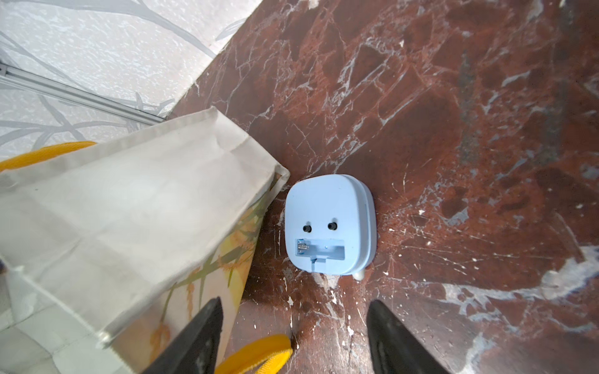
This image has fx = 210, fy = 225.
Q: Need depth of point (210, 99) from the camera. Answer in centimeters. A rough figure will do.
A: approx. 49 cm
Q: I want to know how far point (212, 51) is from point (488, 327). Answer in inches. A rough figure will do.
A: approx. 26 in
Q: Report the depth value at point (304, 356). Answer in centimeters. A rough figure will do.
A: approx. 25 cm
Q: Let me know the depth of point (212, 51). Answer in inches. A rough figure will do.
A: approx. 21 in
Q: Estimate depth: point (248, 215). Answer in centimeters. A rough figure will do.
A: approx. 22 cm
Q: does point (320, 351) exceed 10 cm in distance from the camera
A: yes
